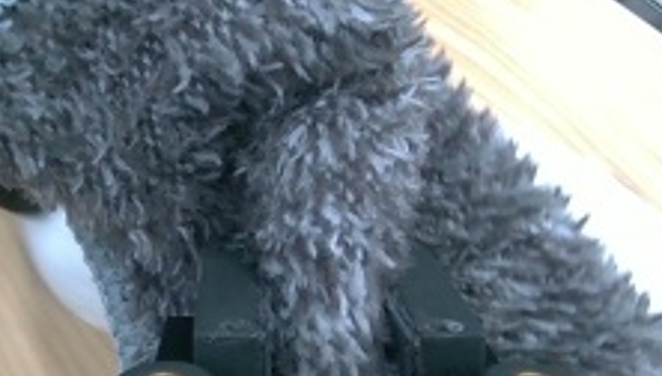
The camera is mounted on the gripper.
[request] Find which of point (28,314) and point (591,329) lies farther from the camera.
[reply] point (28,314)
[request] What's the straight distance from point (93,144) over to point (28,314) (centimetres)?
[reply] 18.9 cm
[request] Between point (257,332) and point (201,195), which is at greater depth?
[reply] point (201,195)
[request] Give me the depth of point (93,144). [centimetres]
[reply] 9.3 cm
